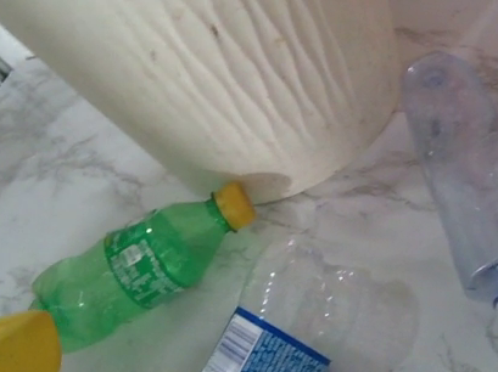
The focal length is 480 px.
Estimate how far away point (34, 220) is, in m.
0.466
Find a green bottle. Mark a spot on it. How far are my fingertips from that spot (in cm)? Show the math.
Where the fingertips would meet: pixel (293, 339), depth ~ 9.3 cm
Green bottle: pixel (132, 266), depth ~ 29.9 cm
Ahead = object depth - fingertip depth = 29.9 - 9.3 = 20.6 cm
Right of the fingertips ~ -10.0 cm
Down from the fingertips ~ 3.4 cm
Distance = sqrt(ahead**2 + right**2 + down**2) = sqrt(20.6**2 + (-10.0)**2 + 3.4**2) = 23.1 cm
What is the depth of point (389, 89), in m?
0.348
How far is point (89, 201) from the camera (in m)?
0.449
